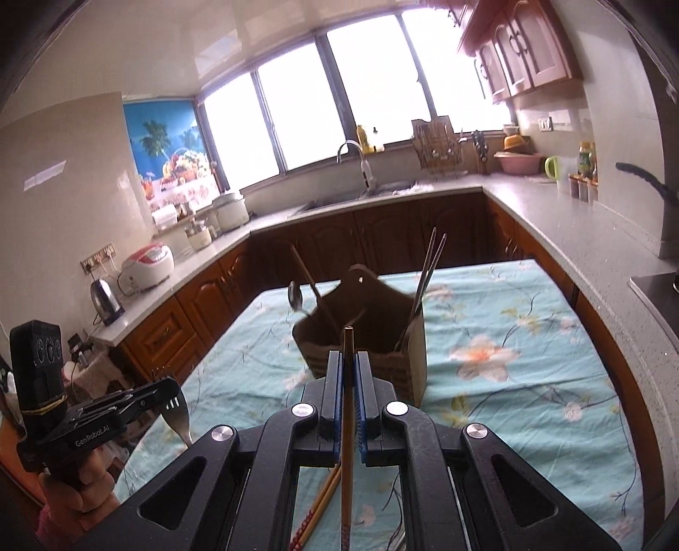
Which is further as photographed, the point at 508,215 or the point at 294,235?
the point at 294,235

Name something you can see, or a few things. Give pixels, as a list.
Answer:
- wooden chopstick (348, 424)
- metal fork (176, 413)

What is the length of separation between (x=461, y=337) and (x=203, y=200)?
2.383 meters

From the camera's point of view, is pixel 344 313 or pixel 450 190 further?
pixel 450 190

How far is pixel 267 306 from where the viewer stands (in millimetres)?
670

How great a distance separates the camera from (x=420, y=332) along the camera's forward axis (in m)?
0.271

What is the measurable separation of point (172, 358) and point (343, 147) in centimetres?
190.6

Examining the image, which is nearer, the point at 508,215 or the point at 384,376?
the point at 384,376

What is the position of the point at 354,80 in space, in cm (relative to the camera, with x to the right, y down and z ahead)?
(9.0, -177.2, 167.7)

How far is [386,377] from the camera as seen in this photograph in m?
0.269

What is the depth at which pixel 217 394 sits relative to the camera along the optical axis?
0.414 m

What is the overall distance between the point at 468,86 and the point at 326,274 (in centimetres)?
196.3

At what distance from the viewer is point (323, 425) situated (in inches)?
2.88

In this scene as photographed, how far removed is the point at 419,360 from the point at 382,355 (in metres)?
0.053

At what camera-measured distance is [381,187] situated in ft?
5.615

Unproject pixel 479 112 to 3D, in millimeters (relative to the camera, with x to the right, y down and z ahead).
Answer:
(1121, -1477, 1579)

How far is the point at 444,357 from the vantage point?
1.169 ft

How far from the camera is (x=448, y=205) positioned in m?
1.218
